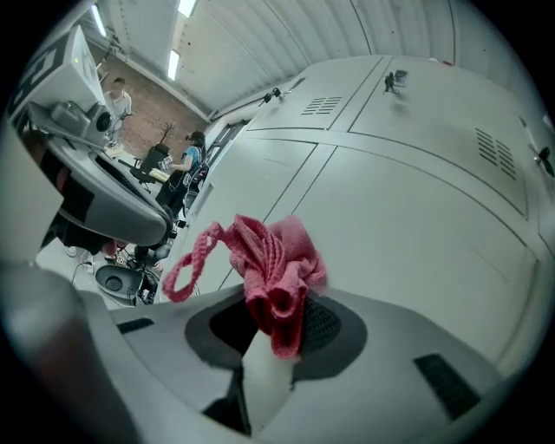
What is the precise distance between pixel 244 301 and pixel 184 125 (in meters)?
4.631

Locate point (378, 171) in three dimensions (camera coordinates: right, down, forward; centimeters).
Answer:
(10.5, -5.1, 11.1)

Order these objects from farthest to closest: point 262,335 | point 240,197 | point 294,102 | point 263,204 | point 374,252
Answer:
point 294,102 → point 240,197 → point 263,204 → point 262,335 → point 374,252

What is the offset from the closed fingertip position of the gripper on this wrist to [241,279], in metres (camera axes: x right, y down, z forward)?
(-0.040, 0.025, 0.054)

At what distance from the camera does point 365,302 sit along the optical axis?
0.062 metres

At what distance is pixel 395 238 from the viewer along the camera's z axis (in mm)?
87

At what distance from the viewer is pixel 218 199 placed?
0.869 ft

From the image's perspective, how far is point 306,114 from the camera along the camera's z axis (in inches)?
8.15

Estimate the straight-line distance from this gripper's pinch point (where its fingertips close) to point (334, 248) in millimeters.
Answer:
66

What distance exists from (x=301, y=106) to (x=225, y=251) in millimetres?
326

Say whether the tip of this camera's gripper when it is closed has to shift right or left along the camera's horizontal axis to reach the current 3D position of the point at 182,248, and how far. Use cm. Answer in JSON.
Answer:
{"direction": "left", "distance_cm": 24.6}

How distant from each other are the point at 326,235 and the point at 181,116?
466.9cm

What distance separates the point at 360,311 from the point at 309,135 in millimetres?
222

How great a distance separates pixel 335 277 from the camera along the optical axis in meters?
0.105

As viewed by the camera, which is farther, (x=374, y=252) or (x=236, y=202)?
(x=236, y=202)

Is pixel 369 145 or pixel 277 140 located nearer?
pixel 369 145

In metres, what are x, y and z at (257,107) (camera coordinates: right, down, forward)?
(-0.323, -1.834, 1.719)

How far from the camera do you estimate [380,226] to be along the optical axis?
0.319 feet

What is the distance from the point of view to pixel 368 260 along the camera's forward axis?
0.095 metres

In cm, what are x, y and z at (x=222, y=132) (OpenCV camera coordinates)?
(-139.7, -225.8, 284.3)

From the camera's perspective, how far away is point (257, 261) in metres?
0.095

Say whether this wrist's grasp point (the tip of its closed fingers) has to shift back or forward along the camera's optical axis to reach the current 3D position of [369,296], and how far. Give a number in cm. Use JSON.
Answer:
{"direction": "back", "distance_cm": 2.2}

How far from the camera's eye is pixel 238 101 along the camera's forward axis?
6.636 feet

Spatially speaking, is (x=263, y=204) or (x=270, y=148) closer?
(x=263, y=204)

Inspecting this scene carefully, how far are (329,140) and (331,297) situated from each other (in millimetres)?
184

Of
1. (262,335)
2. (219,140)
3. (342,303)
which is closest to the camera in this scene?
(342,303)

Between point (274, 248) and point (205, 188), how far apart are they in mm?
318
